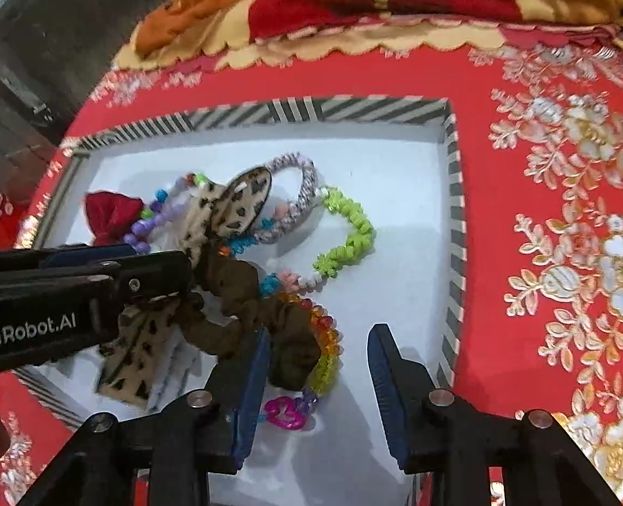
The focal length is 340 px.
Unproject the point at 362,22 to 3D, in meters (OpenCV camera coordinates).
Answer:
(0.048, -0.219, 0.264)

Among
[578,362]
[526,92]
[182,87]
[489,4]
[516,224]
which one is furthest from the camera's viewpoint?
[182,87]

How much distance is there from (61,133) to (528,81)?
51.79 inches

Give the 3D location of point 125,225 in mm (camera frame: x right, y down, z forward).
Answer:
(-137, -20, 221)

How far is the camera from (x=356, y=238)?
173 mm

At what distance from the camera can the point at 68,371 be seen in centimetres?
20.5

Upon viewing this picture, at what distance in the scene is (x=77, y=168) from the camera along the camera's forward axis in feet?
0.872

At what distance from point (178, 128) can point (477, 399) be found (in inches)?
10.41

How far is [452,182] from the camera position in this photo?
0.153 meters

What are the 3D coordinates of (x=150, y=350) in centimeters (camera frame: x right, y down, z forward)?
(-7.5, 4.5, 13.9)

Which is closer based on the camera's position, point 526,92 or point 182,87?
point 526,92

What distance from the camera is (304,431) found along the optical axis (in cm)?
15.1

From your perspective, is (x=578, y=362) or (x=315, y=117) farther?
(x=315, y=117)

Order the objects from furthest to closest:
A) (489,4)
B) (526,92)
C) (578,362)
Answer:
(489,4) > (526,92) > (578,362)

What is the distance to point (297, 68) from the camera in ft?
0.864

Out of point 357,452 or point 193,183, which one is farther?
point 193,183

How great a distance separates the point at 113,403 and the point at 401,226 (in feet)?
0.715

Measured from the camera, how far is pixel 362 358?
0.517ft

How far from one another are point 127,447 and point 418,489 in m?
0.101

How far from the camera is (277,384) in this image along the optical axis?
15.7 cm

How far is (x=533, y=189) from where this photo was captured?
168 millimetres

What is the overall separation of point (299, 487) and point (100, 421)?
11.5 cm

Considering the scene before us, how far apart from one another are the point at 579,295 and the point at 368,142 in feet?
0.519
